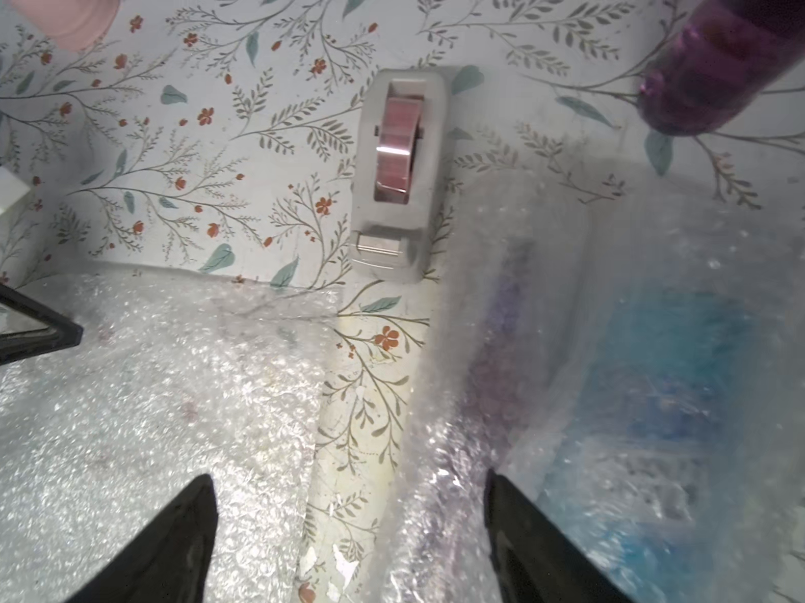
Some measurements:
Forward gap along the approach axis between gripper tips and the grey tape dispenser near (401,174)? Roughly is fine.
15 centimeters.
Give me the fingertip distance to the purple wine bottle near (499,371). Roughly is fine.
9 centimeters.
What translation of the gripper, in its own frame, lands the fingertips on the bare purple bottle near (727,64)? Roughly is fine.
Right by 18 centimeters, up by 11 centimeters and forward by 14 centimeters.
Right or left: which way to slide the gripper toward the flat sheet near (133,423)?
Left.
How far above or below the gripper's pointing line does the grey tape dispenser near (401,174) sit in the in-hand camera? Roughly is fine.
Up by 6 centimeters.
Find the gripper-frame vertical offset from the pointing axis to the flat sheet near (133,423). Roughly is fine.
Down by 12 centimeters.
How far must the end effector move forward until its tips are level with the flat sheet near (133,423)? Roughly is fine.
14 centimeters.
